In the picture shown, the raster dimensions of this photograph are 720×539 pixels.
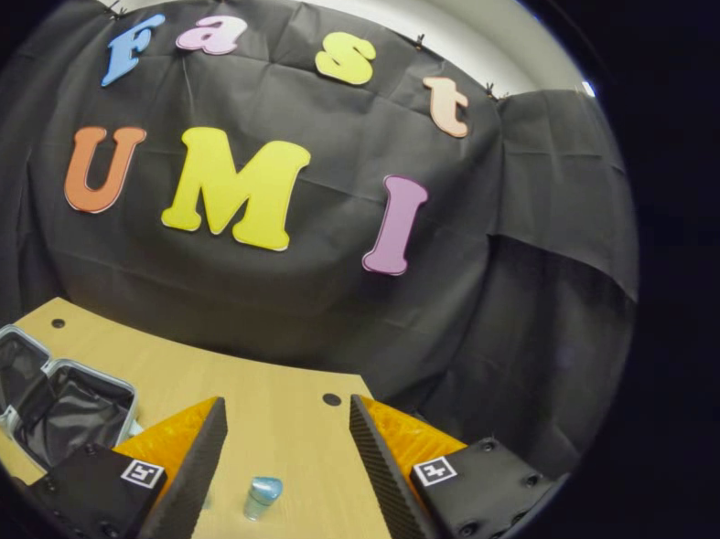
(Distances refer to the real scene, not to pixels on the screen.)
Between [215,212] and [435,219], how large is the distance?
65.7 cm

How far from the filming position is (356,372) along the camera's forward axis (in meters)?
0.946

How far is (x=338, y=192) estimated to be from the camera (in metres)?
0.783

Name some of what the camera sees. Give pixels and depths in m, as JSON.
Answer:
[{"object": "table", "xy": [270, 414], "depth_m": 0.593}, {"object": "small pale blue bottle", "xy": [261, 496], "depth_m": 0.244}]

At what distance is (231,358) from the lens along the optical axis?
0.761 meters

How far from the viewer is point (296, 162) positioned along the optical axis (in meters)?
0.732

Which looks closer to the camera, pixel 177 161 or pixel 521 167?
pixel 177 161

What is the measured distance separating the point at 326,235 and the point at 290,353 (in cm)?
40.8

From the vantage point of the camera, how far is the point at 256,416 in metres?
0.568

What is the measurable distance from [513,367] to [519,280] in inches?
13.85

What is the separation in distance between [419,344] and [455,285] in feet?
0.882

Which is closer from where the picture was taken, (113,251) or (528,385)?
(113,251)

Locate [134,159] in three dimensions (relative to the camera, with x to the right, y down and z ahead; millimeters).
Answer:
(-570, -363, 591)

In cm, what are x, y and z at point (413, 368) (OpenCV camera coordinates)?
(21.0, 39.8, 104.0)

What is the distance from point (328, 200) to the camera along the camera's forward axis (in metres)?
0.779

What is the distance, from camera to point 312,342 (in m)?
0.864

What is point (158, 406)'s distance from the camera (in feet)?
1.484
